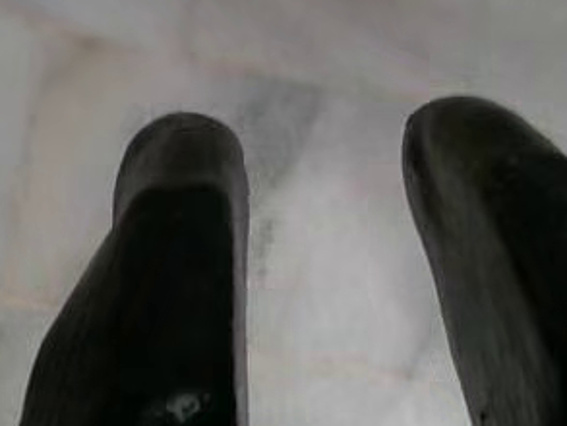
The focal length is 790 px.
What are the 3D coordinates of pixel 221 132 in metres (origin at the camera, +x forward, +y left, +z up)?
(0.096, 0.008, 0.010)

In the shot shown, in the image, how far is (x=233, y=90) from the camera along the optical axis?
2.283ft

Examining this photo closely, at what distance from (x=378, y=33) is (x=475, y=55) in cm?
9.9

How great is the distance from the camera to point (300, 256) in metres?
0.687

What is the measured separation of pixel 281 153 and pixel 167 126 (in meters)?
0.602

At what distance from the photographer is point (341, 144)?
707 millimetres

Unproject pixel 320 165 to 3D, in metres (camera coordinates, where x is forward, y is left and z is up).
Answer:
(0.700, -0.031, 0.044)

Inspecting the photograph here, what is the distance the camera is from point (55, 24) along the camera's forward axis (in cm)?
68.5

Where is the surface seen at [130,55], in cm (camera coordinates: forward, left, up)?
(68.6, 14.0, 14.3)

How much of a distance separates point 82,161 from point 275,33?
21.4 centimetres

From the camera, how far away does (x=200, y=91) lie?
2.265 feet

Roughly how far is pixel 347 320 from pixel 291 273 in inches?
2.47

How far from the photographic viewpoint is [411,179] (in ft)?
0.339

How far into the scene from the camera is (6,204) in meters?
0.649

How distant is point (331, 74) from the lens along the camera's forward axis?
716 mm

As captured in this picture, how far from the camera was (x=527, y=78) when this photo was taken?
0.761 meters

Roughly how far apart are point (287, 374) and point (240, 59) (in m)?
0.281
